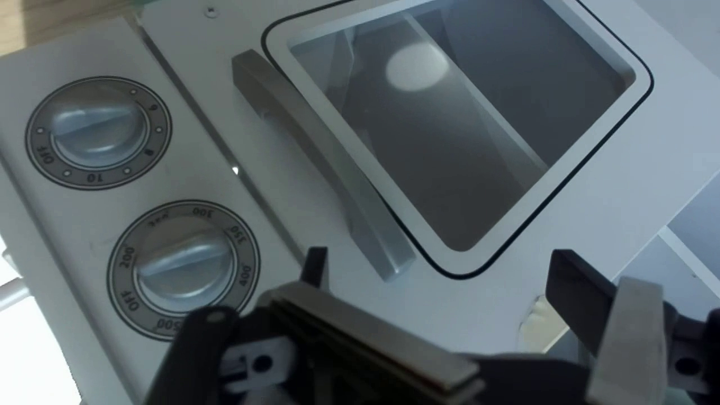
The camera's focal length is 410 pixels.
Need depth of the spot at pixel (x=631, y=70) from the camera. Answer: Approx. 0.263 m
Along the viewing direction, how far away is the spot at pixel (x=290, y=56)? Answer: Approx. 0.219 m
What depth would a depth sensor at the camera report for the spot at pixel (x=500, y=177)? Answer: Approx. 0.223 m
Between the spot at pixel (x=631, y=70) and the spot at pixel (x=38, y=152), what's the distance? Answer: Approx. 0.328 m
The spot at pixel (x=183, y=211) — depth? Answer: Approx. 0.178 m
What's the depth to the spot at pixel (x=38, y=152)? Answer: Approx. 0.178 m
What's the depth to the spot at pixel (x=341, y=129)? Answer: Approx. 0.206 m
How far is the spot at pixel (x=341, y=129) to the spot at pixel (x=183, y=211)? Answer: Approx. 0.083 m
